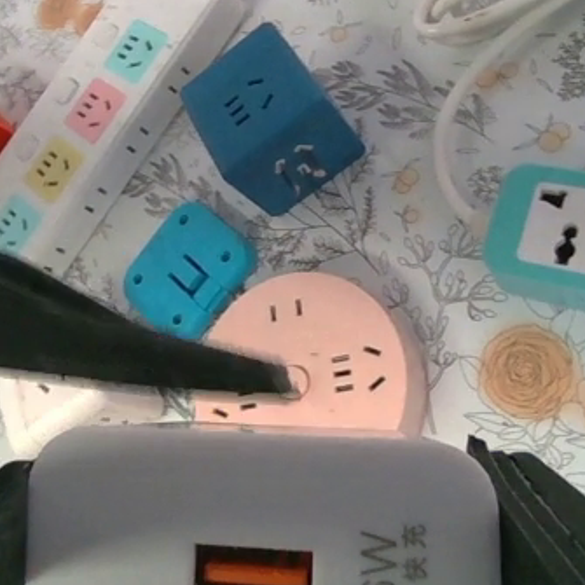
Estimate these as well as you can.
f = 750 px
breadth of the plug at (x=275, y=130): 5.8 cm.
